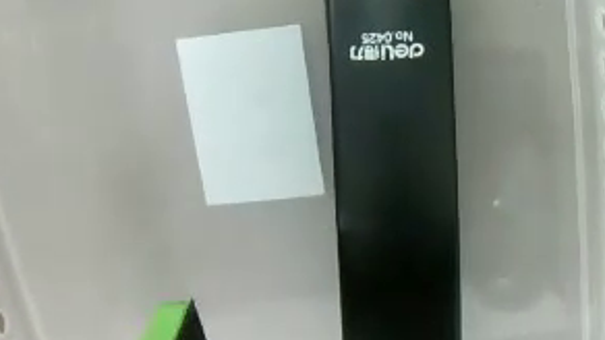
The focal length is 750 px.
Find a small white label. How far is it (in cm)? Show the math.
Pixel: (243, 77)
Edge pixels: (238, 32), (263, 200)
Span in pixels = sqrt((263 - 238)^2 + (200 - 32)^2) = 170 px
True span ≈ 4.9 cm
Depth = focal length * true span / span in pixels = 750 * 4.9 / 170 = 21.6 cm
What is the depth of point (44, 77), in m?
0.208
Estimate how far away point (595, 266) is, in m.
0.216
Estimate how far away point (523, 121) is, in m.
0.209
